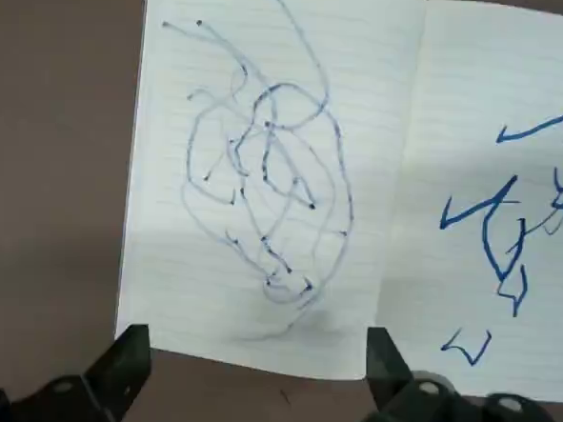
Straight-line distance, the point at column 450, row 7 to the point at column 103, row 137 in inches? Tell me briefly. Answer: roughly 7.5 inches
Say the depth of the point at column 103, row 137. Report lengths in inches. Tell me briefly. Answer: 7.9 inches, roughly.
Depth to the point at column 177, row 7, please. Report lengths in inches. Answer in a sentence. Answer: That's 7.4 inches.
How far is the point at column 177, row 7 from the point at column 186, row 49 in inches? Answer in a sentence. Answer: It comes to 0.8 inches.
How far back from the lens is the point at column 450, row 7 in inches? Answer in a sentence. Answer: I'd estimate 7.1 inches.
